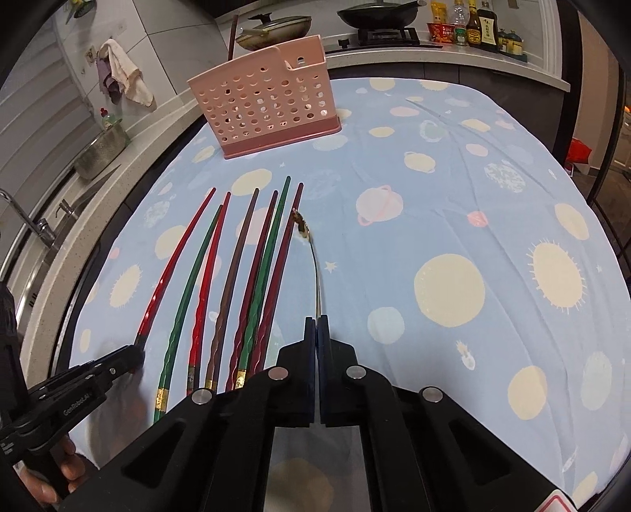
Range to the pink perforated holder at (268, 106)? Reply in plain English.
About 268 mm from the camera.
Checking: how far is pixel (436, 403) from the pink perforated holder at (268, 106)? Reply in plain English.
approx 340 mm
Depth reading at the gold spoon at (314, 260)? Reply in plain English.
Its depth is about 185 mm.
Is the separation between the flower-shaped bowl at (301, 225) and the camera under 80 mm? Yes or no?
no
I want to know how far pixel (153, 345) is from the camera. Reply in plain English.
Its depth is about 174 mm.
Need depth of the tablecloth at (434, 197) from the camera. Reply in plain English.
193 mm or so.
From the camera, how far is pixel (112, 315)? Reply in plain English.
Maybe 210 mm.
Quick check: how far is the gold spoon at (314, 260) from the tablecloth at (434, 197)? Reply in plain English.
approx 120 mm
